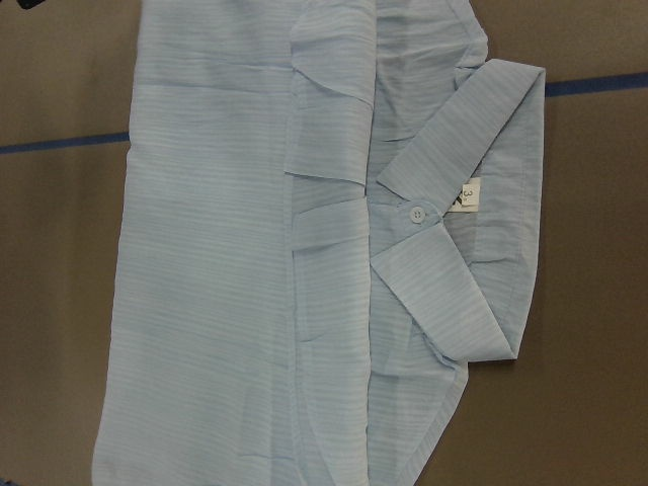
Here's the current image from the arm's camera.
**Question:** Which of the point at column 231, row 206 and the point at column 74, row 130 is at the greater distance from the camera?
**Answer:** the point at column 74, row 130

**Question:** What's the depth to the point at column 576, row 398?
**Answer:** about 30.4 cm

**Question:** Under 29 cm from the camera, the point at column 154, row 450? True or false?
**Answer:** false

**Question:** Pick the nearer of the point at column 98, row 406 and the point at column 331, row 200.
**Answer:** the point at column 331, row 200

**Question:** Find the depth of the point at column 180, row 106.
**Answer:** about 45.8 cm

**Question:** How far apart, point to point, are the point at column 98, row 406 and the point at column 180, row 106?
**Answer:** about 31.3 cm

